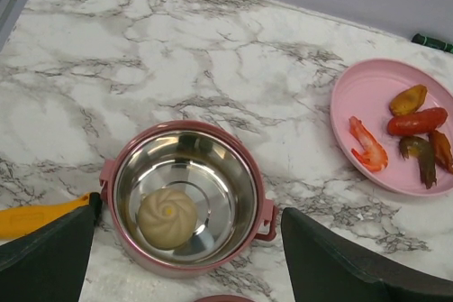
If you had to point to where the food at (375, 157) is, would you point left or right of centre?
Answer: right
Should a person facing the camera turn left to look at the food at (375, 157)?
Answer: yes
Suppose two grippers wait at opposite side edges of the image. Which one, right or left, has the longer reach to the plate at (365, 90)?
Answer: left
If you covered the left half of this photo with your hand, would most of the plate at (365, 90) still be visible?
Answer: yes
